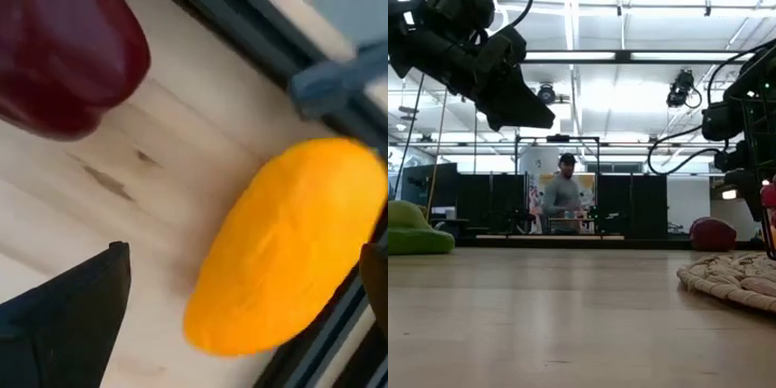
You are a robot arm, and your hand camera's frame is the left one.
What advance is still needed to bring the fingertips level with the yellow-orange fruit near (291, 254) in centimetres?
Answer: 3.0 centimeters
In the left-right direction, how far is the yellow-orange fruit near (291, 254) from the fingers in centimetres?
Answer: right: 1.9 centimeters
